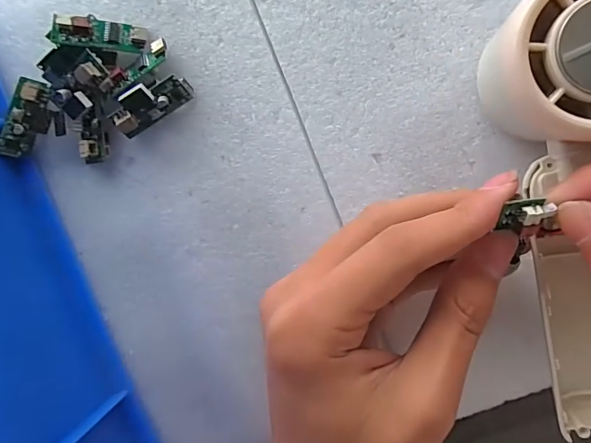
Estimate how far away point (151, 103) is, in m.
0.185
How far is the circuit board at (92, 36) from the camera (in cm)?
19.3
